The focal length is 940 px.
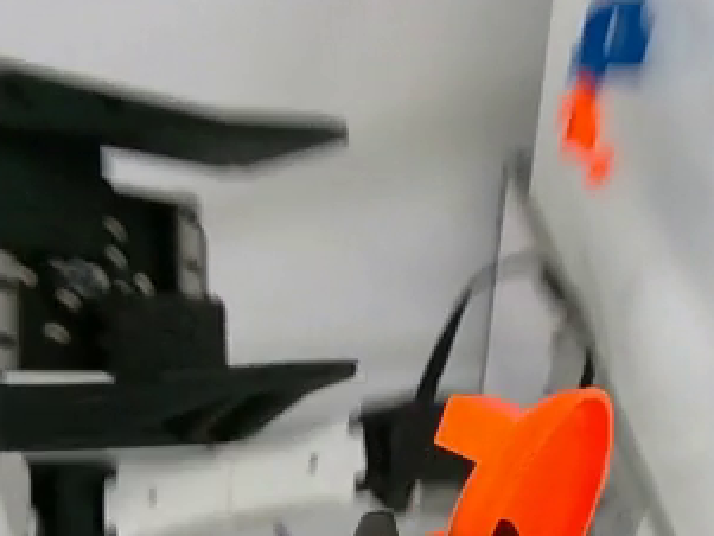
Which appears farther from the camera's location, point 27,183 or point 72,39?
point 72,39

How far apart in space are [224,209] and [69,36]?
0.655 feet

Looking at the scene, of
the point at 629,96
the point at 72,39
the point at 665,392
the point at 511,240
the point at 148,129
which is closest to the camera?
the point at 148,129

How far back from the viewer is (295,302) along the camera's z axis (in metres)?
0.996

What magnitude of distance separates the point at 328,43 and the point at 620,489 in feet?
1.518

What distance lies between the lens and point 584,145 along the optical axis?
0.652m

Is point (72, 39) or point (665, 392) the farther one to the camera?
point (72, 39)

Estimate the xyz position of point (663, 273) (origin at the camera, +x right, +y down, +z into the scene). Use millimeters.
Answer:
(175, 3, 524)

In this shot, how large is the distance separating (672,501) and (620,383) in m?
0.106

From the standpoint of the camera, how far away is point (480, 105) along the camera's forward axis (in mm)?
888

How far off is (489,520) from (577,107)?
0.557m

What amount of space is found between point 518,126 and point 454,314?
0.194 metres

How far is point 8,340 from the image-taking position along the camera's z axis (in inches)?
12.94

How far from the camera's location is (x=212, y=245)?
0.940 meters

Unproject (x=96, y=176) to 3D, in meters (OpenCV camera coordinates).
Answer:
(-0.094, -0.032, 0.358)

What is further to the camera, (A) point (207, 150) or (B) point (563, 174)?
(B) point (563, 174)

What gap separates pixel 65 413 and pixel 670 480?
1.170ft

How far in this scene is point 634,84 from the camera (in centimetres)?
56.2

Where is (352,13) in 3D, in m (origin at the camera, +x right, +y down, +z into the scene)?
(-0.002, -0.212, 0.826)

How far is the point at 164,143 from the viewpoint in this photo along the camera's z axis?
345 millimetres

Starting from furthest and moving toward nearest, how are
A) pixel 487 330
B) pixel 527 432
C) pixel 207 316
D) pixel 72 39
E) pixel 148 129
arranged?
1. pixel 487 330
2. pixel 72 39
3. pixel 207 316
4. pixel 148 129
5. pixel 527 432

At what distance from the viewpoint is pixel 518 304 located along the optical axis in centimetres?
85.1

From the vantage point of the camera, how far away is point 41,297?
34.0cm
